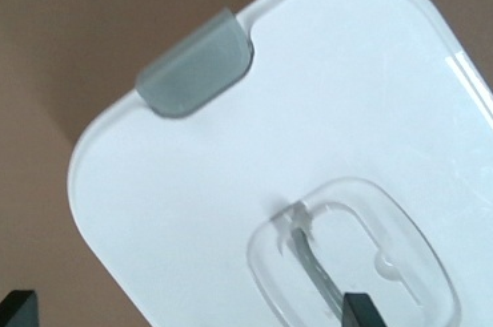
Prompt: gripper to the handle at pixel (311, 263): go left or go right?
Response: right

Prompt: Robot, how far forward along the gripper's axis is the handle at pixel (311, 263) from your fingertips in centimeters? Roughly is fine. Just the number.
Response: 13

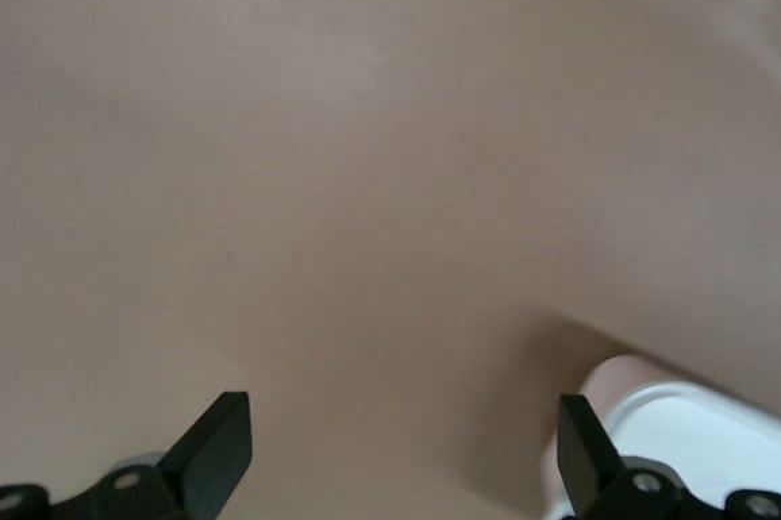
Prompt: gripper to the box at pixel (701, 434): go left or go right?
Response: right

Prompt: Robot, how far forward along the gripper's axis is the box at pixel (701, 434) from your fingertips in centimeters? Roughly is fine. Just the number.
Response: 30

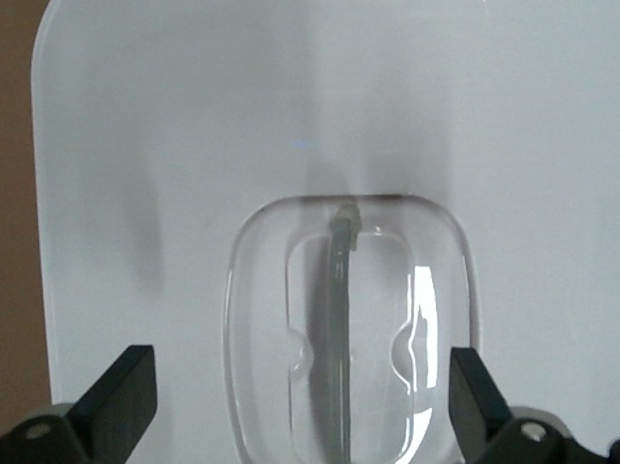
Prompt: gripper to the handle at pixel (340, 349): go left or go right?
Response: right

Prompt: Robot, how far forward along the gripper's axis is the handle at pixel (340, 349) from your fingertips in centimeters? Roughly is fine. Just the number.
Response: 3

